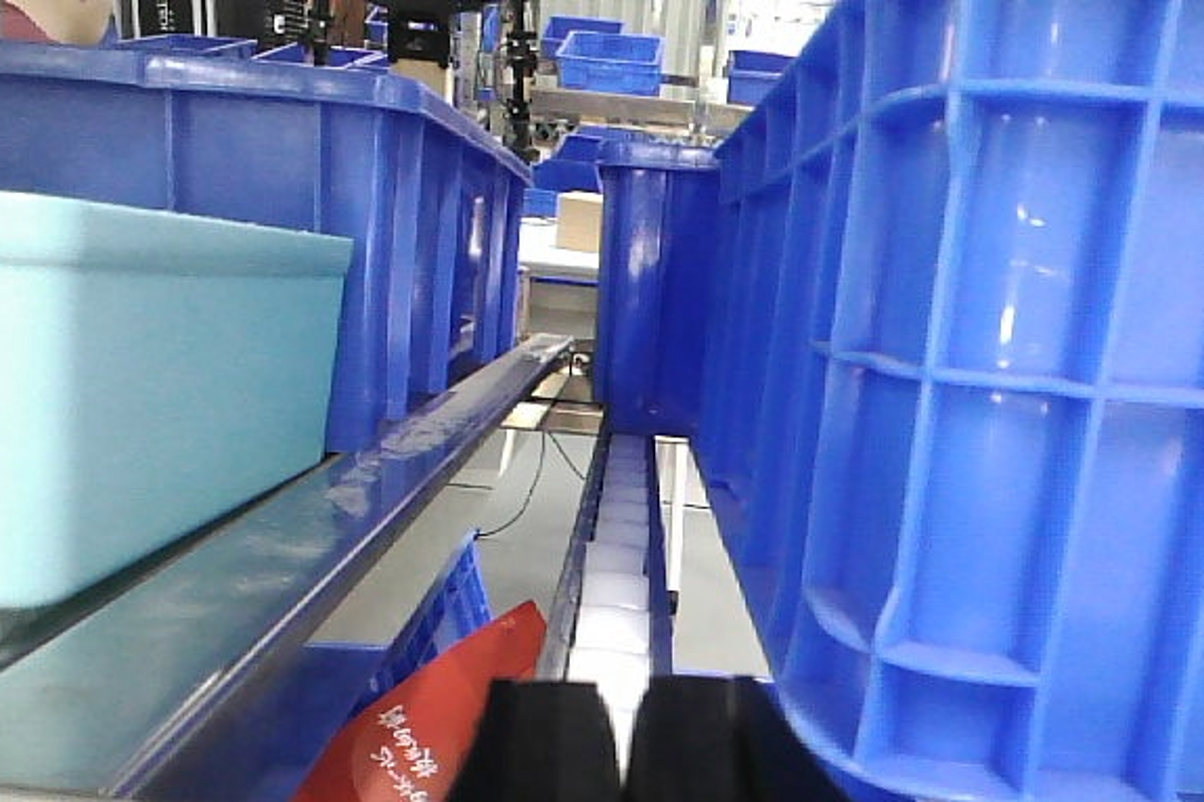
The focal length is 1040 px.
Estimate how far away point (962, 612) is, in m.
0.198
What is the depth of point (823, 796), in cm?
8.7
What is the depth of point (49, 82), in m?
0.441
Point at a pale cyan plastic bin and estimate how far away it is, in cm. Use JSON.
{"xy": [139, 375], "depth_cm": 29.5}
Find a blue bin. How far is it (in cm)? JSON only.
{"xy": [254, 141], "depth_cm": 45.1}
